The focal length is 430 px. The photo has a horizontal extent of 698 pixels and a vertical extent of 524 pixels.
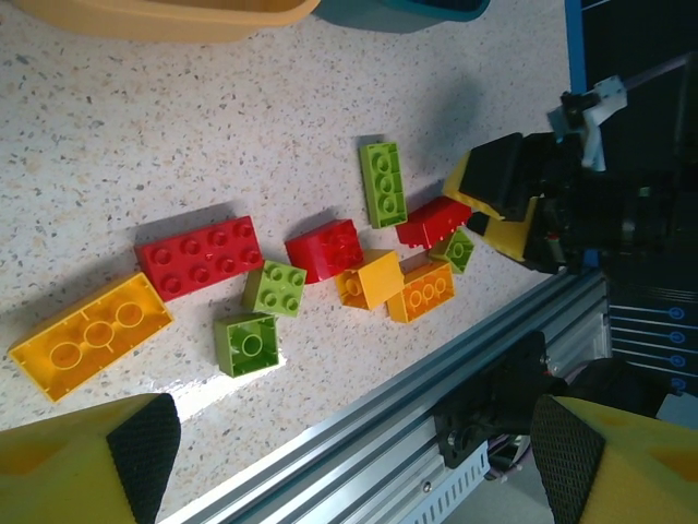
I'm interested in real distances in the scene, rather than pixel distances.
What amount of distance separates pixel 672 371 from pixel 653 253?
45.8cm

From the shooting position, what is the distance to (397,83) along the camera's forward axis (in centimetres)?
34.9

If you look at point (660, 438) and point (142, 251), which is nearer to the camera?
point (660, 438)

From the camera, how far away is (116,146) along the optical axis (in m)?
0.222

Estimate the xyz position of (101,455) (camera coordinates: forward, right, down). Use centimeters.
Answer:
(6.6, -3.9, 3.1)

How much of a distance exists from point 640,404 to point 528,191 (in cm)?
20.5

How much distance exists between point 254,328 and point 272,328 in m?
0.010

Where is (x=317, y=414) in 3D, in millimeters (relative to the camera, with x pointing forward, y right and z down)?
(314, -23, 113)

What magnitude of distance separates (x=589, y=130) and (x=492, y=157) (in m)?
0.081

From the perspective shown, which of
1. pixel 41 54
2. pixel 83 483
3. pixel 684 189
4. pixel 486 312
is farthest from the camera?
pixel 486 312

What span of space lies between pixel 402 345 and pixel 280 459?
0.445 feet

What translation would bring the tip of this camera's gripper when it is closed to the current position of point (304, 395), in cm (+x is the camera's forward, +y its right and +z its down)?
(21.2, -3.3, 6.2)

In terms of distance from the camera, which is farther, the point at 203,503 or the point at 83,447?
the point at 203,503

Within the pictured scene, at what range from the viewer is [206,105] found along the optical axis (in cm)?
25.1

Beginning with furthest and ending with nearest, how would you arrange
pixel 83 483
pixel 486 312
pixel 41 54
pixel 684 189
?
1. pixel 486 312
2. pixel 684 189
3. pixel 41 54
4. pixel 83 483

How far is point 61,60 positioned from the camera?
20.6cm

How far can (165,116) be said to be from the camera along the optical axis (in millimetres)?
237

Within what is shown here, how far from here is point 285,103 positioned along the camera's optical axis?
11.21 inches

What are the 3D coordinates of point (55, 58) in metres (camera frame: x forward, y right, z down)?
(0.204, -0.143, -0.098)

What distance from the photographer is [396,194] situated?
33.7 cm

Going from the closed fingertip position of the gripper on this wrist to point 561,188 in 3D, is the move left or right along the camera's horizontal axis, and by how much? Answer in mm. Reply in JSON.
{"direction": "right", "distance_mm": 139}

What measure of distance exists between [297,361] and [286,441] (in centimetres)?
5.6

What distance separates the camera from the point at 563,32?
0.528m

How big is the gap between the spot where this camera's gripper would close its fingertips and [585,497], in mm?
45

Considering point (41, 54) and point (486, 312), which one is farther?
point (486, 312)

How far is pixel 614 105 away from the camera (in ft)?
1.032

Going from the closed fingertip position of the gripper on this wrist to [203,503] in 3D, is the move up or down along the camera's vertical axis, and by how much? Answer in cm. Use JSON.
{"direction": "down", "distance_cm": 11.7}
